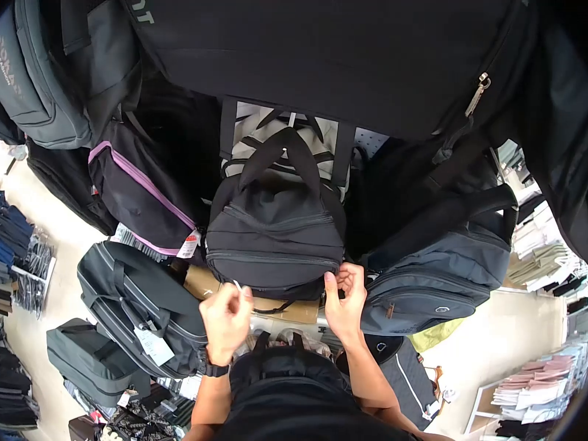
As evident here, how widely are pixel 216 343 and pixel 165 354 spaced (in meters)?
0.330

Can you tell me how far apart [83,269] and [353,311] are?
787 mm

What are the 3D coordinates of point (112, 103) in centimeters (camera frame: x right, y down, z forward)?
(-19.7, -13.2, 16.4)

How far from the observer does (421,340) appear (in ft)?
3.958

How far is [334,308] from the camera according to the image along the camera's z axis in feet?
1.219

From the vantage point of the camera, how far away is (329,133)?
34.8 cm

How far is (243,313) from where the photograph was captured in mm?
316

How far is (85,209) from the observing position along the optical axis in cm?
45.1

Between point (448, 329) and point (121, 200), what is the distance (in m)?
1.782

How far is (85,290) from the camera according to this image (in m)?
0.445

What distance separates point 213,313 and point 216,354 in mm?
80

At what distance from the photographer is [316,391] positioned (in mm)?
344

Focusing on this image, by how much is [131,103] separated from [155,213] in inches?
9.53

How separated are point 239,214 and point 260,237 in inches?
2.10

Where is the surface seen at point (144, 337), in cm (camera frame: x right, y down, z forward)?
(-39.8, 31.8, 44.8)

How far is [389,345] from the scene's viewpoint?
0.660m

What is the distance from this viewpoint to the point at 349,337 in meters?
0.366

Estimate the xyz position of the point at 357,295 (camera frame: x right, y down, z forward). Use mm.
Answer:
(110, 127, 362)
